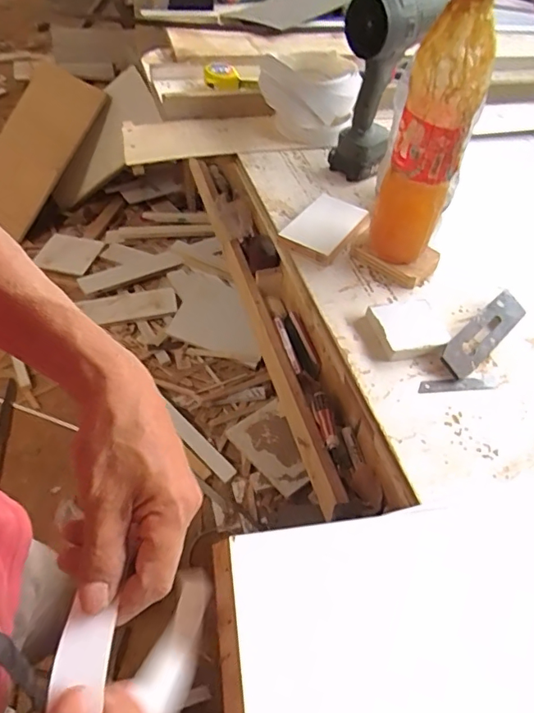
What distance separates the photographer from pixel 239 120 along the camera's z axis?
3.100ft

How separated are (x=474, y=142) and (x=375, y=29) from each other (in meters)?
0.39

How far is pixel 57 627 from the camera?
0.64m

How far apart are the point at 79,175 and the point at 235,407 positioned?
119.8 cm

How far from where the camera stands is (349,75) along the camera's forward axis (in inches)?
35.27

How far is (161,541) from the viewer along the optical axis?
0.844 ft

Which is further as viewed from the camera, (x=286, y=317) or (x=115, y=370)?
(x=286, y=317)

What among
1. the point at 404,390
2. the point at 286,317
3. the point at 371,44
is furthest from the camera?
the point at 286,317

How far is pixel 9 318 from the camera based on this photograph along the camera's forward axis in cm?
29.7

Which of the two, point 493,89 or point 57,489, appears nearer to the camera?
point 493,89

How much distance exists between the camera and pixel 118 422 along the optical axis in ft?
0.89

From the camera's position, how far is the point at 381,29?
0.68 m

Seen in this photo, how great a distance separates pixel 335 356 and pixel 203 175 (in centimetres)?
76.5

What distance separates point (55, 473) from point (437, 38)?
1252 millimetres

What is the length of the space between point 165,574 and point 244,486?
1050mm

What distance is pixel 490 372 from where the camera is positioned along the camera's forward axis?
0.58 metres

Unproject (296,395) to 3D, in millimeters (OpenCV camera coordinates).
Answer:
(49, 64, 819)

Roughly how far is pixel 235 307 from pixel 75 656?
1.40 meters

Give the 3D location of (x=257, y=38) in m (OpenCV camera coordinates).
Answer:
(-0.020, -0.719, 1.176)

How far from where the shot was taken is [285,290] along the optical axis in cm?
94.8

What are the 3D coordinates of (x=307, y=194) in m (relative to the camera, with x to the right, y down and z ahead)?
(0.065, -0.255, 0.814)

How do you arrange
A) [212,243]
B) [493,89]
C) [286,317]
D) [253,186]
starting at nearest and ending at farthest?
[253,186] → [286,317] → [493,89] → [212,243]

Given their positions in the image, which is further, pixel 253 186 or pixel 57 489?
pixel 57 489
